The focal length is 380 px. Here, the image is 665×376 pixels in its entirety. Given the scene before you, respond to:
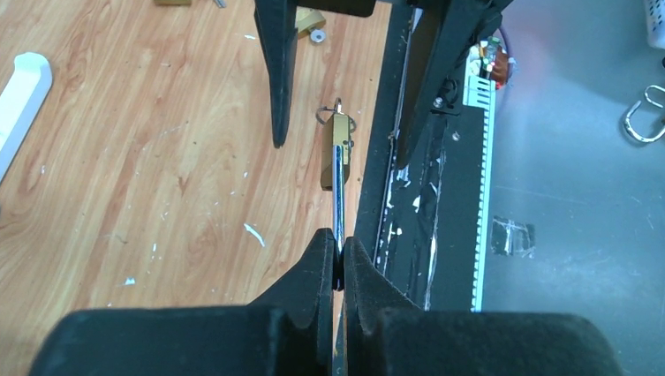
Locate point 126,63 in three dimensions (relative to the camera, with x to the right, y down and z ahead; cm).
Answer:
(-25.2, -15.2, 47.0)

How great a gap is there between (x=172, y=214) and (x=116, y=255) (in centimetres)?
7.0

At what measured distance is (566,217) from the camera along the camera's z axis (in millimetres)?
482

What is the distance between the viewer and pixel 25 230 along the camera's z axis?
40.0cm

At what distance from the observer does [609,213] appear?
492mm

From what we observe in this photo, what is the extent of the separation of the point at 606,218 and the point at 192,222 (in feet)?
1.699

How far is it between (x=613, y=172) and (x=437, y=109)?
0.262 metres

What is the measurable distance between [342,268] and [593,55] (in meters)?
0.649

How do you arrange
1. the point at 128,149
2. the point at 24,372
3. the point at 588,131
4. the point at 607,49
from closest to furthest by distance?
the point at 24,372
the point at 128,149
the point at 588,131
the point at 607,49

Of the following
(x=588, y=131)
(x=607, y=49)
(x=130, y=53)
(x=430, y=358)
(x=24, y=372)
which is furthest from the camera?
(x=607, y=49)

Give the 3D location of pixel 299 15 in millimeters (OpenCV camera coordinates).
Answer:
(-43, -228, 505)

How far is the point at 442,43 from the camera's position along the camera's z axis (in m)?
0.152

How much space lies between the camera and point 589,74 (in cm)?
55.9

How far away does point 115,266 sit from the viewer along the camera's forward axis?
40.0 cm

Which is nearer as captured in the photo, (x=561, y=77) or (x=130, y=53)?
(x=130, y=53)

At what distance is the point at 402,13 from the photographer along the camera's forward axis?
55.0 cm

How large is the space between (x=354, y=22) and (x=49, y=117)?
0.397 meters

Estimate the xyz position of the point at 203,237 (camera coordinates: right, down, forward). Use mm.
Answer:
(-142, 55, 421)

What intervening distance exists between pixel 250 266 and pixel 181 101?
217 mm

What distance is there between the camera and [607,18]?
23.50 inches

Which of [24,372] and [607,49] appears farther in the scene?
[607,49]

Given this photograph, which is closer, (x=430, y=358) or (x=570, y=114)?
(x=430, y=358)

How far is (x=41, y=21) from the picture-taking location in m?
0.473
